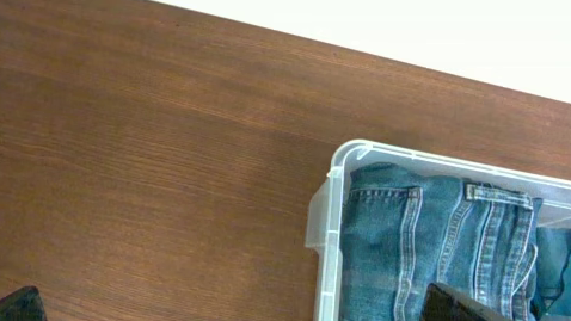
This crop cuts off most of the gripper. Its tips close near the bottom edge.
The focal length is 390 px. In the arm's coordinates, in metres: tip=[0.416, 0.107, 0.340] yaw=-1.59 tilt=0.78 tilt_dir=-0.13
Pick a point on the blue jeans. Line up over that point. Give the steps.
Blue jeans: pixel (439, 228)
Going straight down, the gripper lands at: (200, 297)
Error right in the picture ~ 0.213 m
Error up in the picture ~ 0.062 m
Picture right, in the arm's axes = (cos(yaw), sin(yaw)) = (cos(-1.59), sin(-1.59)) = (-0.019, -1.000)
Picture up, in the arm's axes = (-sin(yaw), cos(yaw)) = (1.000, -0.019)
Move = error right * picture right + error up * picture up = 0.213 * (-0.019, -1.000) + 0.062 * (1.000, -0.019) = (0.058, -0.214) m
Goal = tip + move = (0.416, 0.107) + (0.058, -0.214) = (0.474, -0.107) m
Distance to move = sqrt(0.058**2 + (-0.214)**2) = 0.222 m
Already lined up (within 0.02 m)? 0.222 >= 0.02, so no
